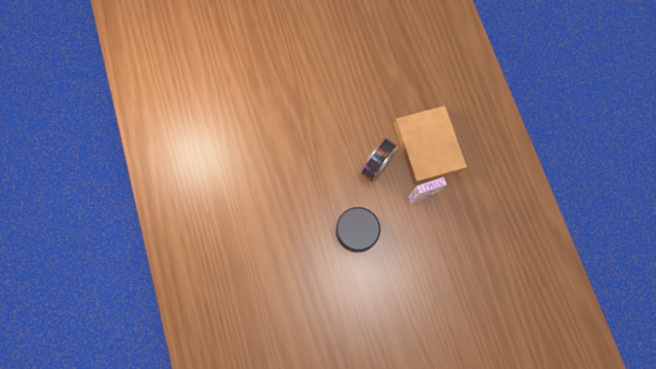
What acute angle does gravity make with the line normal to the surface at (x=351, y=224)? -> Approx. 0°
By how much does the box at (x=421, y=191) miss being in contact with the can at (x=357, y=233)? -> Approx. 3.0 inches
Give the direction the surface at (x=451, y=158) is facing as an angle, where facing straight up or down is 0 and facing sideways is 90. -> Approx. 0°
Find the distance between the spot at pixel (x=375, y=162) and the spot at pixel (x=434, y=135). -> Approx. 5.8 inches
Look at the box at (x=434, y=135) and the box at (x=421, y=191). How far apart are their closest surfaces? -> Approx. 0.7 inches
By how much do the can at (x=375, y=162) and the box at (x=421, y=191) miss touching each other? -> Approx. 2.7 inches
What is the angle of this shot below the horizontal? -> Approx. 77°
